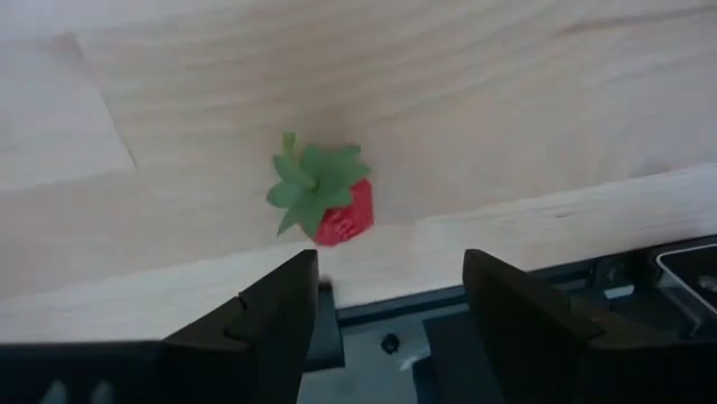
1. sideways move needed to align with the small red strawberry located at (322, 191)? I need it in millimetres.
Left by 24 mm.
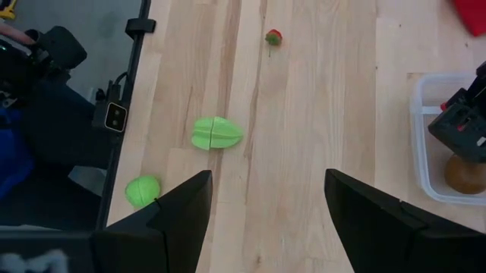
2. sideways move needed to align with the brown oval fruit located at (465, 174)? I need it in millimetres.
Right by 271 mm.
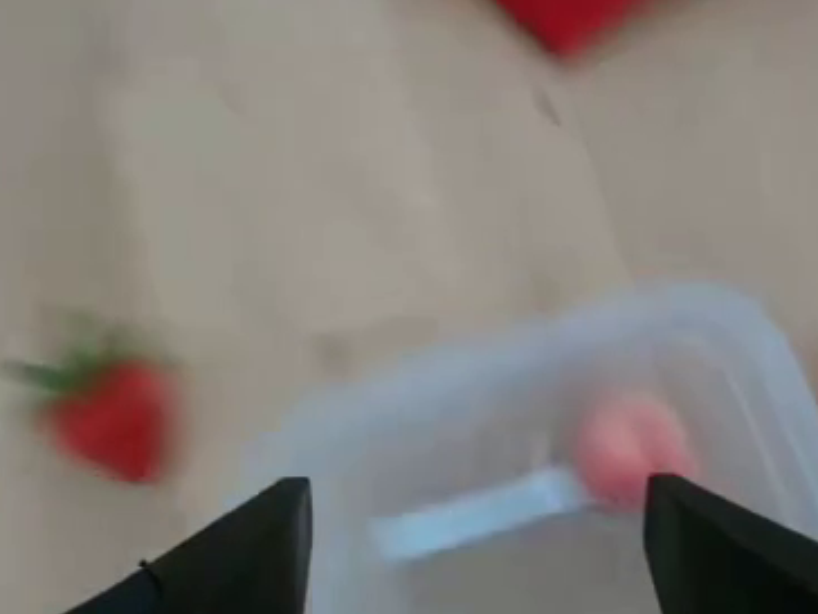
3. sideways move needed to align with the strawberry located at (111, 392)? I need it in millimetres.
Left by 87 mm.
